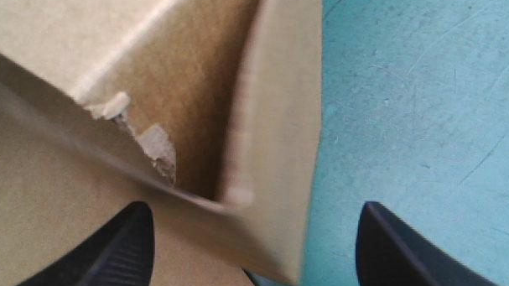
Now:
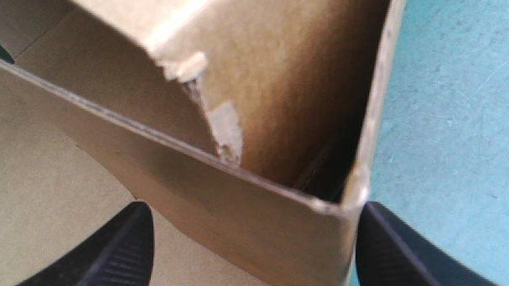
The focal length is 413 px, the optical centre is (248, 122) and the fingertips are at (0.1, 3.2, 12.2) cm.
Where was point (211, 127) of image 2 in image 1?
[142, 147]
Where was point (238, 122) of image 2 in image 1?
[168, 137]
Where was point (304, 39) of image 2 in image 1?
[221, 58]
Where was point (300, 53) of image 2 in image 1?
[219, 70]
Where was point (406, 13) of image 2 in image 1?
[343, 0]
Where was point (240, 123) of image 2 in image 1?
[170, 138]
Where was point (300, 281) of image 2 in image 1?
[249, 261]
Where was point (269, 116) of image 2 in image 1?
[198, 126]
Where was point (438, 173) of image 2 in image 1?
[378, 149]
